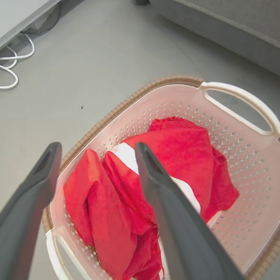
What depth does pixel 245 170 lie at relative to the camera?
0.323 meters

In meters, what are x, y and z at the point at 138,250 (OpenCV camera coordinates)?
(-0.002, 0.159, 0.280)

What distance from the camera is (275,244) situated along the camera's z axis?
21.1 centimetres

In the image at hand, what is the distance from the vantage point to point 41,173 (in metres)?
0.078

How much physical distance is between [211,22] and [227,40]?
0.052m

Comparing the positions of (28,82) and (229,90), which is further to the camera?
(28,82)

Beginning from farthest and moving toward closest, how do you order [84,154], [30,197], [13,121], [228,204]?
[13,121] > [228,204] > [84,154] > [30,197]

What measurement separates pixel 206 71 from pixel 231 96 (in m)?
0.086

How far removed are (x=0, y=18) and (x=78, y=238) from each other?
0.555 m

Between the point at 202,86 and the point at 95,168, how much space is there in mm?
185

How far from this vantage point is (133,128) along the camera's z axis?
32.8 cm

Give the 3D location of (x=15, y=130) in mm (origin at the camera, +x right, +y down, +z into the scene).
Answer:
(-310, -22, 427)

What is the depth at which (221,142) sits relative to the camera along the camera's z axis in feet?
1.101

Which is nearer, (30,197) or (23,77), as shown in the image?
(30,197)

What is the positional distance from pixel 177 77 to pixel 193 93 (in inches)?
1.40

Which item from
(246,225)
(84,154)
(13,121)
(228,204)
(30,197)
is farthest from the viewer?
(13,121)

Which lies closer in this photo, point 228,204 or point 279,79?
point 228,204

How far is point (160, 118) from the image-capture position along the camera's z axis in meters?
0.360

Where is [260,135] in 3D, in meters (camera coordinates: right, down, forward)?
(0.153, -0.006, 0.273)

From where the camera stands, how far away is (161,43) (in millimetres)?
521

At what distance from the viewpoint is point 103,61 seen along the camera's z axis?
0.504 metres

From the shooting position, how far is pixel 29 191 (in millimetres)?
68

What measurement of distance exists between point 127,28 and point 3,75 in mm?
394
